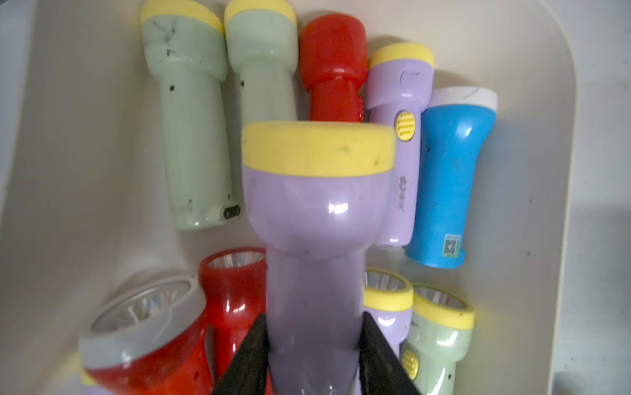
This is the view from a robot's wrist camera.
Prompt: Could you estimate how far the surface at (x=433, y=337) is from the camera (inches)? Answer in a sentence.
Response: From the lens, the surface at (x=433, y=337) is about 5.8in away.

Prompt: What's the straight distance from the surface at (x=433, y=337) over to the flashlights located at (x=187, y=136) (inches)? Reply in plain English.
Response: Straight-line distance, the surface at (x=433, y=337) to the flashlights located at (x=187, y=136): 7.5in.

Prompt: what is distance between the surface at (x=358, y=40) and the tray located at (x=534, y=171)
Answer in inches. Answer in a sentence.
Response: distance from the surface at (x=358, y=40) to the tray located at (x=534, y=171) is roughly 5.1in

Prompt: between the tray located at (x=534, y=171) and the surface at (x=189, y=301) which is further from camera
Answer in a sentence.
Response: Between the surface at (x=189, y=301) and the tray located at (x=534, y=171), the one that lies farther from the camera is the tray located at (x=534, y=171).

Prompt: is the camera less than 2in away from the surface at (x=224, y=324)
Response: no

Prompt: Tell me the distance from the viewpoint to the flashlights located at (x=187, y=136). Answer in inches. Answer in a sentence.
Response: Measured from the camera, the flashlights located at (x=187, y=136) are 5.0in away.

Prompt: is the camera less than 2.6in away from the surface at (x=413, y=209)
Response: no

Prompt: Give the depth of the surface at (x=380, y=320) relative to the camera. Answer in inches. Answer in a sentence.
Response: The surface at (x=380, y=320) is at a depth of 5.5in.

